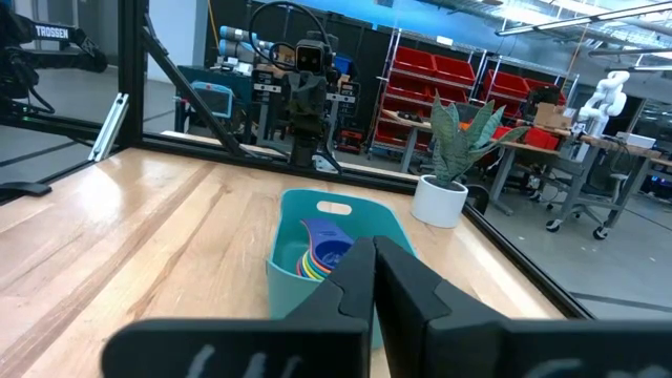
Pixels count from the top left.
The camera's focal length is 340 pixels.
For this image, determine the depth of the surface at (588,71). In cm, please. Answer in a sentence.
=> Along the camera's viewing axis, the surface at (588,71) is 482 cm out.
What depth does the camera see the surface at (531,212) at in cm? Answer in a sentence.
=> The range from the camera to the surface at (531,212) is 379 cm.
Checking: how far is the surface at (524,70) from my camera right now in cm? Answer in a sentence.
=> The camera is separated from the surface at (524,70) by 473 cm.
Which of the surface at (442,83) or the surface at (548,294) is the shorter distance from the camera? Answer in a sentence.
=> Comparing the surface at (442,83) with the surface at (548,294), the nearer to the camera is the surface at (548,294).
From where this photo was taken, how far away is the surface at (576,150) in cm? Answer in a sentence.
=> The surface at (576,150) is at a depth of 334 cm.
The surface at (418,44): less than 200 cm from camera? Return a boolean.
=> False
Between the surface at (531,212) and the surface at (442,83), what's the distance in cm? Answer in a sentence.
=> Measured in 3D, the distance from the surface at (531,212) to the surface at (442,83) is 189 cm.
